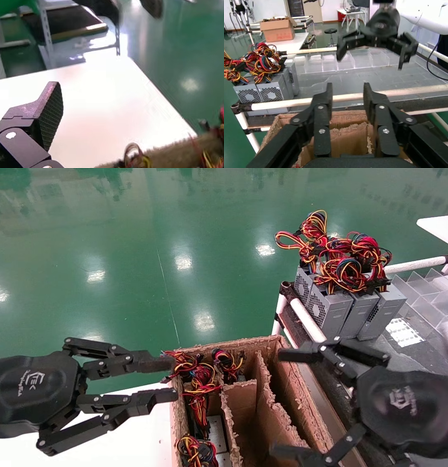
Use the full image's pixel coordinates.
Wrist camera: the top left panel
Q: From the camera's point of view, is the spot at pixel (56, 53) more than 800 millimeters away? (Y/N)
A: Y
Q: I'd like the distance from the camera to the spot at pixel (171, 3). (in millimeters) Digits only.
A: 3662
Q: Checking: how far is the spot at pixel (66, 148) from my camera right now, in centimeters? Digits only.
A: 78
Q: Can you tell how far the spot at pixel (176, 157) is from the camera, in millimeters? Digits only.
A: 417
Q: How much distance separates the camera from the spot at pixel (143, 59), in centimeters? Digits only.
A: 249
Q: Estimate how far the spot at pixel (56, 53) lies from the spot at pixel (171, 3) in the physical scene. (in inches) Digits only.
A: 96
